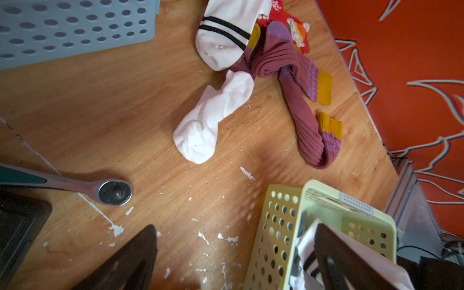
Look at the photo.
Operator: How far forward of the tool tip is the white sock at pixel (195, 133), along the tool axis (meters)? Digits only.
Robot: 0.125
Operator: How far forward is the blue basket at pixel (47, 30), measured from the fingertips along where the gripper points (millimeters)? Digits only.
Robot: 104
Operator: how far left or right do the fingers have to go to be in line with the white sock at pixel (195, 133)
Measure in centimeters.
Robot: 4.9 left
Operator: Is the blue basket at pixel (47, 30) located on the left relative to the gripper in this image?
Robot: Yes
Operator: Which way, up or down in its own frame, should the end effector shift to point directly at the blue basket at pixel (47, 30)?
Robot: up
